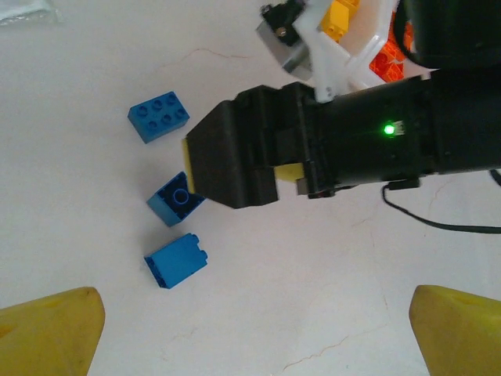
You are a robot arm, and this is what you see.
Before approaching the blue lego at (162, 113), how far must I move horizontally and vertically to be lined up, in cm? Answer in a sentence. Move 8.7 centimeters left and 0.9 centimeters up to align with the blue lego at (162, 113).
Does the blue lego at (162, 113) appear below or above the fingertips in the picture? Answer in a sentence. The blue lego at (162, 113) appears above the fingertips in the picture.
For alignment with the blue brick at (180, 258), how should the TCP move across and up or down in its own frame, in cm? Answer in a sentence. To center the blue brick at (180, 258) on the tool axis, the gripper moves 6.1 centimeters left and 9.2 centimeters down.
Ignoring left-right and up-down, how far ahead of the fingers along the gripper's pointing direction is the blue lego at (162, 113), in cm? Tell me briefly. 22.3 centimeters.
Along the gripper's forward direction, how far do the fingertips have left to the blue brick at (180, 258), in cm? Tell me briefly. Still 13.5 centimeters.
